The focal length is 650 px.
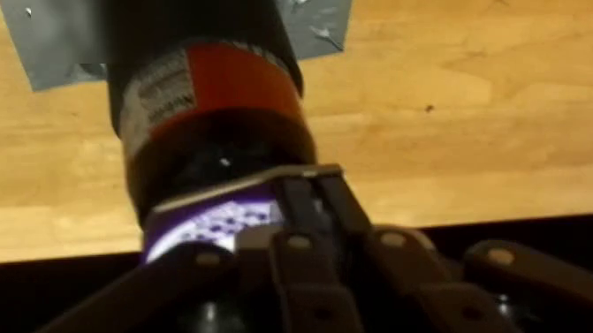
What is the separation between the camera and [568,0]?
1.208 ft

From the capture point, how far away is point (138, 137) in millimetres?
222

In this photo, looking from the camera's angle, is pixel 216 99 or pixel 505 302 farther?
pixel 216 99

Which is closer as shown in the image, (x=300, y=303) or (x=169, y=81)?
(x=300, y=303)

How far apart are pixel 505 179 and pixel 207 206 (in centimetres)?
36.7

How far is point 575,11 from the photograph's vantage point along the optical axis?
378mm

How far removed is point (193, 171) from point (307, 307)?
0.111 meters

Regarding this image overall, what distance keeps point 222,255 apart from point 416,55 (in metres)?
0.271

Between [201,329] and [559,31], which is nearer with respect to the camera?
[201,329]

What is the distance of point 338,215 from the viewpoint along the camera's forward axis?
0.162 meters

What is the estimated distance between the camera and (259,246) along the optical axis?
0.421 ft

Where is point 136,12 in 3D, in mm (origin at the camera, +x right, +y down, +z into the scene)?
(-62, -60, 245)

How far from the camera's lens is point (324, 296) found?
0.346 ft

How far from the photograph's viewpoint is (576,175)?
1.764ft

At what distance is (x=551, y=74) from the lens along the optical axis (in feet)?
1.385

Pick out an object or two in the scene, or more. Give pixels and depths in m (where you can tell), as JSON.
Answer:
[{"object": "cup", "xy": [245, 84], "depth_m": 0.224}, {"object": "thin tan rubber band", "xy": [226, 185]}]

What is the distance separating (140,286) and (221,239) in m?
0.091

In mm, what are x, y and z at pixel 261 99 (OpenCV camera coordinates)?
(-12, -23, 223)
